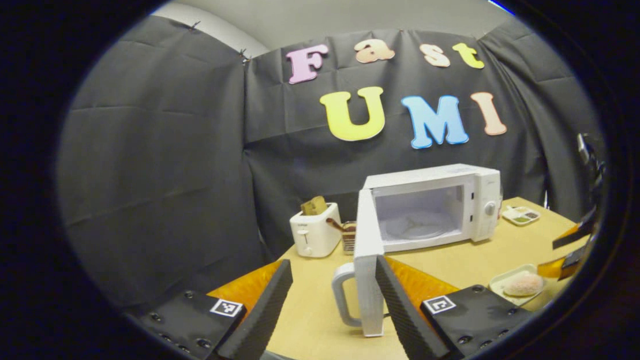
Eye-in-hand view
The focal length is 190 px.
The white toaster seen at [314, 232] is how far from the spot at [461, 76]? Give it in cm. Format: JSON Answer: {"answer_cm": 129.7}
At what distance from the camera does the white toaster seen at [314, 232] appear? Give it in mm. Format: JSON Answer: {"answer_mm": 593}
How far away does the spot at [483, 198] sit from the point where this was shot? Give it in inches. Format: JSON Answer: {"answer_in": 15.0}
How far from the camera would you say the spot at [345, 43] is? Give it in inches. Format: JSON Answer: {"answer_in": 36.2}
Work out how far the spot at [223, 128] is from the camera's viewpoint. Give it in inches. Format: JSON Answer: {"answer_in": 34.1}
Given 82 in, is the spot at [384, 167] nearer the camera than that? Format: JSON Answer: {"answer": true}
